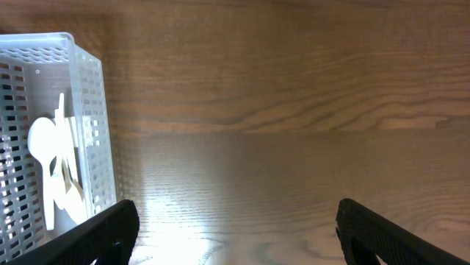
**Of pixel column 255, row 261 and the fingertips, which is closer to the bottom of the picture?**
Pixel column 255, row 261 is closer to the bottom edge than the fingertips.

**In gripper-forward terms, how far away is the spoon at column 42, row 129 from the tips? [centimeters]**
23.5 centimeters from the fingertips.

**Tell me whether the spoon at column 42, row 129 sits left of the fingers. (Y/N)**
Y

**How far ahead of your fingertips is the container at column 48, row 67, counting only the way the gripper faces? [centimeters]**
Looks like 27.5 centimeters.

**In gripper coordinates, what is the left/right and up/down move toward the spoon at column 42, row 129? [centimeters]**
Move 27.4 centimeters to the left and 6.8 centimeters down.

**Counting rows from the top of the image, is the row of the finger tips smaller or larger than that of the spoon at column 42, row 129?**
The row number is larger for the finger tips.

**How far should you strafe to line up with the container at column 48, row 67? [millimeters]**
Probably 269 millimeters to the left.

